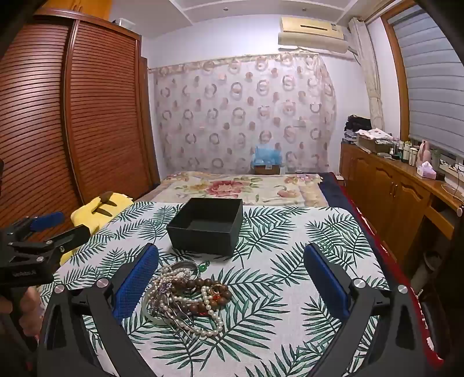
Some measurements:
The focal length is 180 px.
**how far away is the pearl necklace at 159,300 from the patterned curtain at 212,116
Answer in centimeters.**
216.7 centimeters.

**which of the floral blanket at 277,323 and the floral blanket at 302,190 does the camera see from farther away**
The floral blanket at 302,190.

